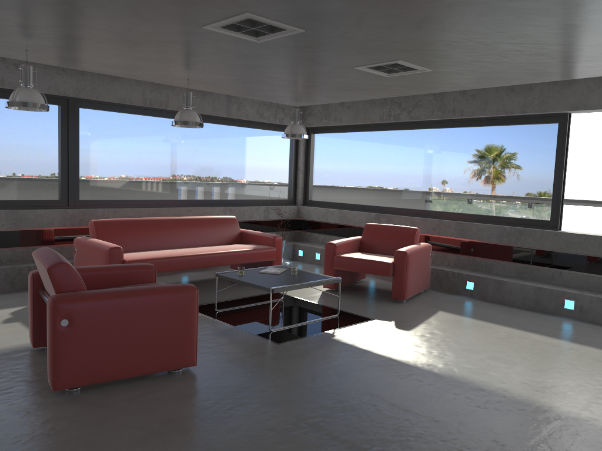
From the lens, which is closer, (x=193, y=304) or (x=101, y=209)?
(x=193, y=304)

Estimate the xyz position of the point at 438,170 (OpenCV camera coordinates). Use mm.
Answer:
(2108, -841, 7972)

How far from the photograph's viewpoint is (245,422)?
322 cm

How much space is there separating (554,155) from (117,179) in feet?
19.7

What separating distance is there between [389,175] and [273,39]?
4.76 meters

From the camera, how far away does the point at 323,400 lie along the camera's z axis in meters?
3.59

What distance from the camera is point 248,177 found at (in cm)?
924

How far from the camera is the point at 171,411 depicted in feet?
10.9

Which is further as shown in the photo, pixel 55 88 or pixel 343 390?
pixel 55 88

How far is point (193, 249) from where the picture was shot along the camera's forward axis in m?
6.80

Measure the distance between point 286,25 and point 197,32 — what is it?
2.54 ft

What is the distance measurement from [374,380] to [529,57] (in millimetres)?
3070

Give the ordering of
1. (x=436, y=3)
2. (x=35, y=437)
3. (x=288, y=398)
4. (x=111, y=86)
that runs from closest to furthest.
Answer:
1. (x=35, y=437)
2. (x=436, y=3)
3. (x=288, y=398)
4. (x=111, y=86)

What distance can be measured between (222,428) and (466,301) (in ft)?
14.7

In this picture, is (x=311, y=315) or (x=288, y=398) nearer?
(x=288, y=398)

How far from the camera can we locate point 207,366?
414 centimetres

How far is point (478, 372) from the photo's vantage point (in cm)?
424

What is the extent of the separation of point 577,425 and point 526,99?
466 cm

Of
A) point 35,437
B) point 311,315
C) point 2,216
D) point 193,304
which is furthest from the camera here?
point 2,216

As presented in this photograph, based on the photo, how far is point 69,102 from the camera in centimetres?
695

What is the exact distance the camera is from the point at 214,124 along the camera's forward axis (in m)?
8.65

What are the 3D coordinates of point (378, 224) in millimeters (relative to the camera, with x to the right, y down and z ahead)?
(1128, -13, 7549)

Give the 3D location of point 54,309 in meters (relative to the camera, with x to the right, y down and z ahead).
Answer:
(-1.61, 0.55, 3.41)
